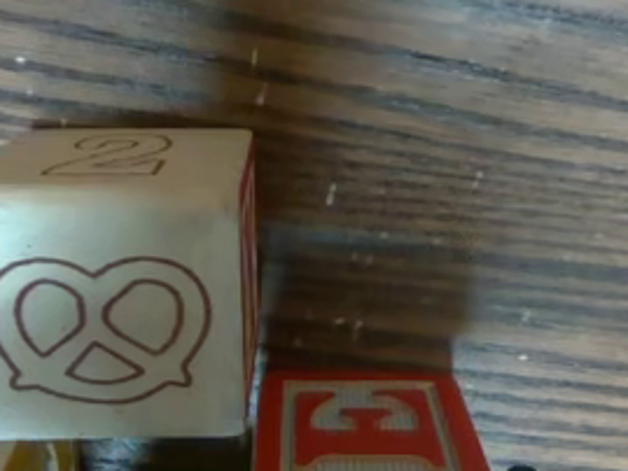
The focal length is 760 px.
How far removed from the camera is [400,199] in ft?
0.351

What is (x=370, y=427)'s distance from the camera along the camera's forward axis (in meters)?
0.100

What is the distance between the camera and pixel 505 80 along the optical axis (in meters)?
0.102

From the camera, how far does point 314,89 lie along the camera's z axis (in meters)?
0.102

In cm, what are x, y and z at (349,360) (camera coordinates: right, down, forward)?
(0.5, 1.9, 11.6)

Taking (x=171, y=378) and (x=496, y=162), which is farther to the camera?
(x=496, y=162)

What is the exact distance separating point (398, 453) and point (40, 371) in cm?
4.4

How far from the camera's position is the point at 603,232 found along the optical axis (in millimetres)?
109

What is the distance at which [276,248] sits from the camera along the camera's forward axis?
0.359 feet

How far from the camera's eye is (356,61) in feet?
0.330

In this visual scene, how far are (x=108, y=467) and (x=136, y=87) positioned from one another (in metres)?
0.061

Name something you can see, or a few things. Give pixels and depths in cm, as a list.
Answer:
- pretzel cube (101, 287): 7.8 cm

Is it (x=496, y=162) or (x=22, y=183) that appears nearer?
(x=22, y=183)

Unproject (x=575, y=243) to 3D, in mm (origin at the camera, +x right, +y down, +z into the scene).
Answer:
(38, 1, 110)

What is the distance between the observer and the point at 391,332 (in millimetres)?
114

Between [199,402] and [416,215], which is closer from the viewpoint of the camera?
[199,402]

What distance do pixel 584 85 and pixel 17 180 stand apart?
73 millimetres

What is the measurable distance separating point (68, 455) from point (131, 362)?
1.62 inches
